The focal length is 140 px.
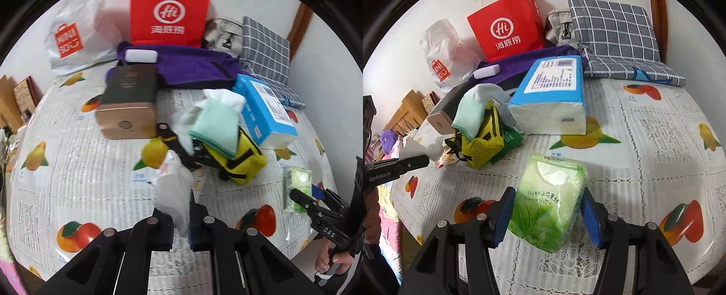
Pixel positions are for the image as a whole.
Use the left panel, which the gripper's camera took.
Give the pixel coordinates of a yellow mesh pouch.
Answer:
(240, 160)

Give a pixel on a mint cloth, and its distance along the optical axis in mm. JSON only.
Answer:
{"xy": [216, 127], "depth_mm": 170}

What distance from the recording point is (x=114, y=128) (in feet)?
0.567

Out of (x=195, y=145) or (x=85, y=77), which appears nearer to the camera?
(x=195, y=145)

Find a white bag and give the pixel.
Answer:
(70, 43)

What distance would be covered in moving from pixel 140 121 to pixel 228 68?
1.133ft

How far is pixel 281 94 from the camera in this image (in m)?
0.314

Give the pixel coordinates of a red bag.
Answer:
(167, 20)

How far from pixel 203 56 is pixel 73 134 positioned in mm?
429

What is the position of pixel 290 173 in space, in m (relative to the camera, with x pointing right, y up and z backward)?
(0.179, -0.027, -0.171)

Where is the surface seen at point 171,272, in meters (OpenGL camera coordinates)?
(-0.009, -0.137, -0.124)

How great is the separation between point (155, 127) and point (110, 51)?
0.329 m

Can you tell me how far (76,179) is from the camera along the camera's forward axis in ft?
0.515

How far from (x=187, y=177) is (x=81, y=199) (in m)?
0.145

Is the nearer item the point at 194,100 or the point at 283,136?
the point at 283,136

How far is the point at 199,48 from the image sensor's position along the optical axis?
34.4cm

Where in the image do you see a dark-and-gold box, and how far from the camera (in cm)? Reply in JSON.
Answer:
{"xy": [127, 108], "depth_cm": 14.8}

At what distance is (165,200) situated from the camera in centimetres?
9.4

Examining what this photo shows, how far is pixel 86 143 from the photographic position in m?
0.186

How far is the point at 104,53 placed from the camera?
270mm

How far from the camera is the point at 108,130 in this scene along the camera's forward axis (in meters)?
0.174

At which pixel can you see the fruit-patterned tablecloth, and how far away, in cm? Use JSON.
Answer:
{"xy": [67, 172], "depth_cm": 15.9}
